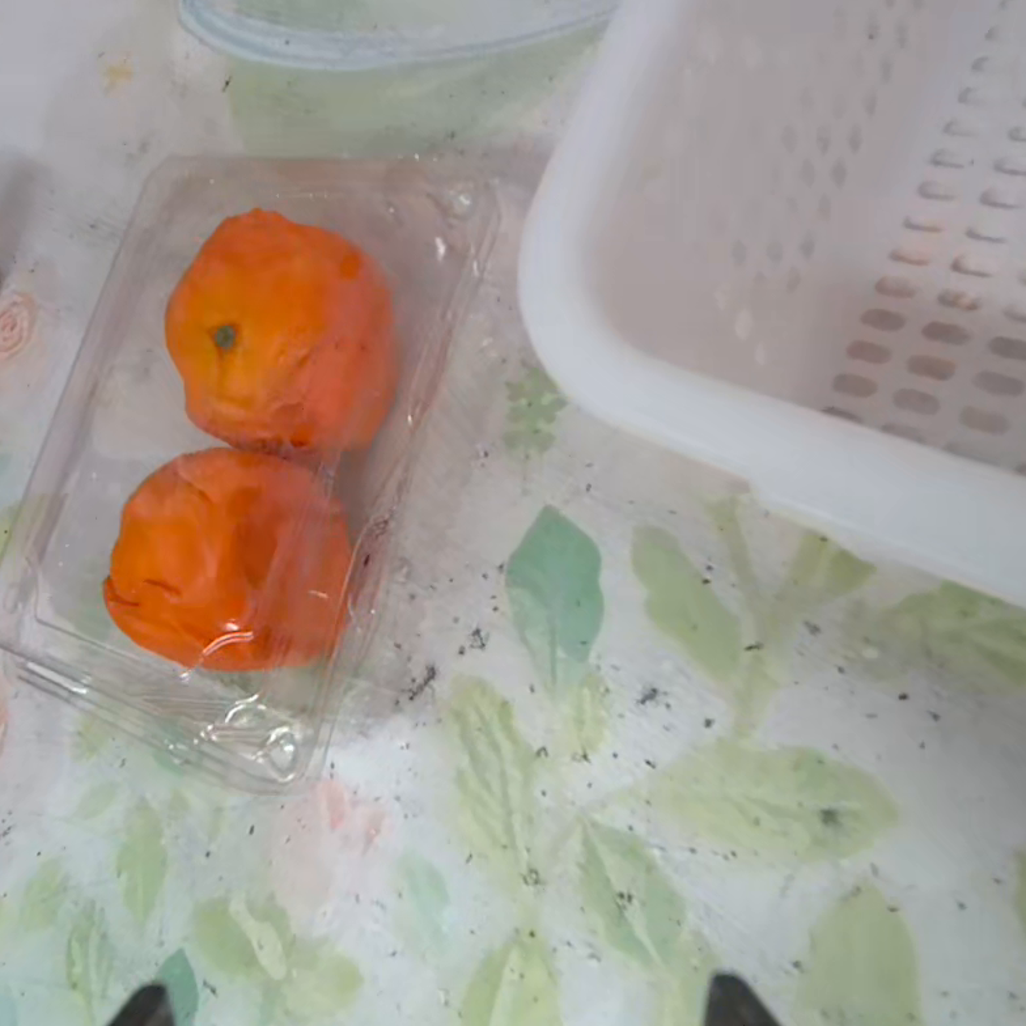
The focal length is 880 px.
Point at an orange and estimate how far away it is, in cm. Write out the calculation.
Position in the image: (276, 305)
Edge pixels: (165, 322), (394, 337)
Size in the image = √((394 - 165)² + (337 - 322)²) = 229 px
Real size ≈ 7.8 cm
Depth = focal length · real size / size in the image = 880 · 7.8 / 229 = 30.0 cm
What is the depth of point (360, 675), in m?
0.286
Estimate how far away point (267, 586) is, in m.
0.263
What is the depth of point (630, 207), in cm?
19.0
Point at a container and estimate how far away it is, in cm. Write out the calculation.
Position in the image: (424, 212)
Edge pixels: (166, 750), (312, 161)
Size in the image = √((312 - 166)² + (750 - 161)²) = 607 px
Real size ≈ 22.1 cm
Depth = focal length · real size / size in the image = 880 · 22.1 / 607 = 32.0 cm
